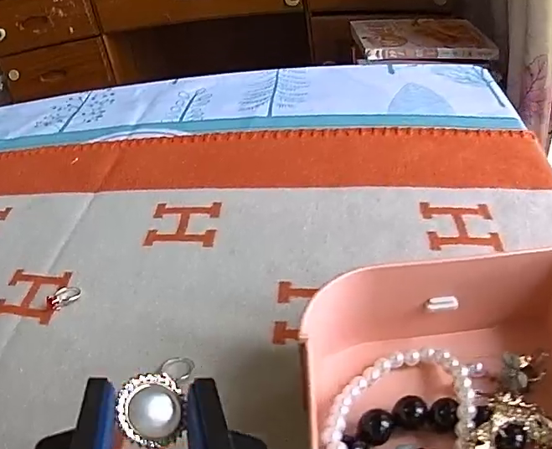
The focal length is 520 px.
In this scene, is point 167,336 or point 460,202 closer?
point 167,336

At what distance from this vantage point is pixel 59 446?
0.09 metres

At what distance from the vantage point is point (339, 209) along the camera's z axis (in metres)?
0.32

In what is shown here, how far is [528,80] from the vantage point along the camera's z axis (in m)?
0.65

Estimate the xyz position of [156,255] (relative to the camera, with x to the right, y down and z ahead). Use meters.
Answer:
(-0.073, 0.019, 0.305)

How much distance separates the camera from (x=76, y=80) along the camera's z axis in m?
1.22

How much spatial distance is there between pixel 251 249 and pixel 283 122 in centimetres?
15.9

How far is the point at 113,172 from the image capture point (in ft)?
1.28

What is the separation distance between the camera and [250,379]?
0.751 ft

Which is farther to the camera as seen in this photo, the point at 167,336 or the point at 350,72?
the point at 350,72

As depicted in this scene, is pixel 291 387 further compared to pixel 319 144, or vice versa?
pixel 319 144

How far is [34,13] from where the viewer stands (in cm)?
110.7

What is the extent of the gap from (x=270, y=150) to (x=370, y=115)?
0.319ft

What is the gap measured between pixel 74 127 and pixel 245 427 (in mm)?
373

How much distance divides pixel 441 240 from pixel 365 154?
0.10m

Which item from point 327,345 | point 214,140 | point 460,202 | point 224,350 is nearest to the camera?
point 327,345

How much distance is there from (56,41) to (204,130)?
0.95 meters

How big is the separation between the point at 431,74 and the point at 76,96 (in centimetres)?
38.5

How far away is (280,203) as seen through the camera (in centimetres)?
33.3

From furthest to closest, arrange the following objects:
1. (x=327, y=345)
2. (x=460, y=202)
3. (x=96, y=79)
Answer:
(x=96, y=79)
(x=460, y=202)
(x=327, y=345)

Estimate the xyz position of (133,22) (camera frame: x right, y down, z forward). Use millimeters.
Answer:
(-314, -485, 1114)

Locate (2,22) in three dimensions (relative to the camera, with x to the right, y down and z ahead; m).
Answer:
(-0.678, -0.547, 1.121)

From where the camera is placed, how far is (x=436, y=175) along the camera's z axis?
34.0 cm
